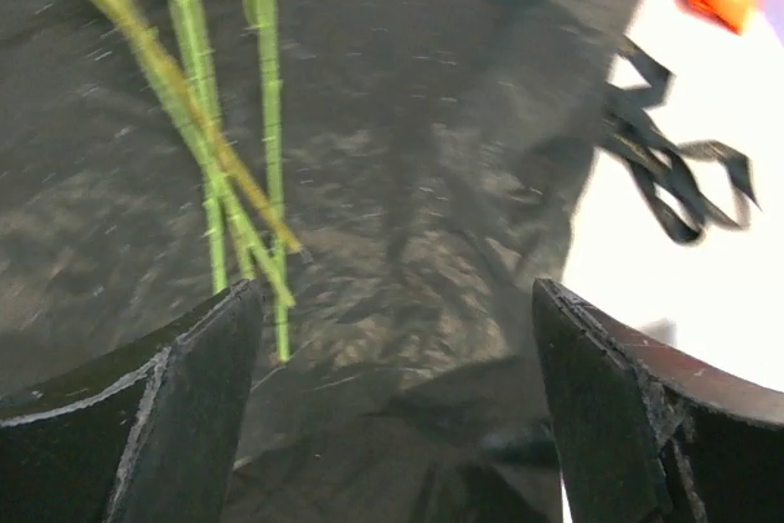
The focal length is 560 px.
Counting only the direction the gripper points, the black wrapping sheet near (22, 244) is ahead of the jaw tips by 9.9 centimeters.
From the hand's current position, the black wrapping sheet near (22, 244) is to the left.
